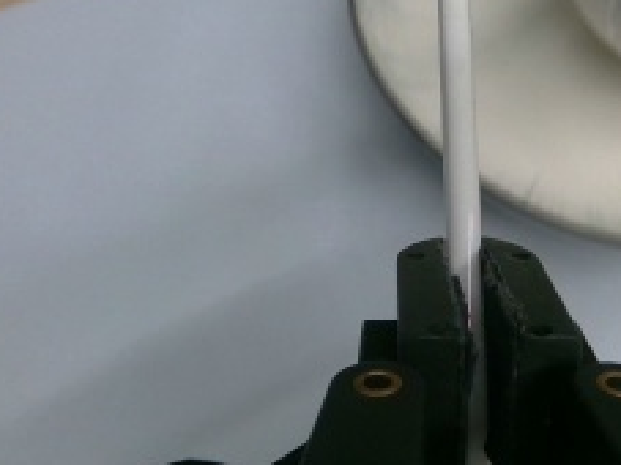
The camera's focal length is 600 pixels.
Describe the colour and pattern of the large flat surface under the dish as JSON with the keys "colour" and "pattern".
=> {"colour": "pale bluish grey", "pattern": "plain"}
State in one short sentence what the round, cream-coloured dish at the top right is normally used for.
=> It is normally used for holding food or for resting a cup or bowl on.
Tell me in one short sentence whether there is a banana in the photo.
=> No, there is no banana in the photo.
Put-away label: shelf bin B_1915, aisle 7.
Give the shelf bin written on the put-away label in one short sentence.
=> The shelf bin on the label is B_1915.
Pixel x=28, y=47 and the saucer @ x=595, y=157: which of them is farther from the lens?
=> Pixel x=28, y=47.
